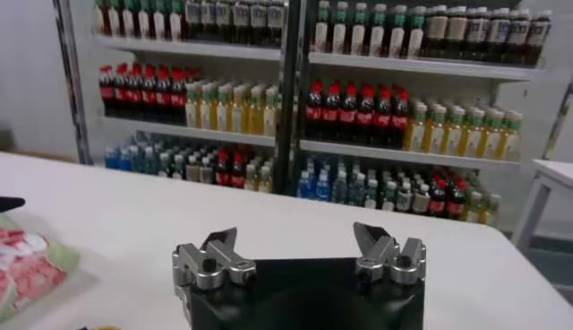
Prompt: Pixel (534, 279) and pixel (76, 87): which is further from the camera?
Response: Pixel (76, 87).

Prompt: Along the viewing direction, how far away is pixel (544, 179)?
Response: Roughly 0.987 m.

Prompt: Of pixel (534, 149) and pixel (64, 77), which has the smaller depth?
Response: Pixel (534, 149).

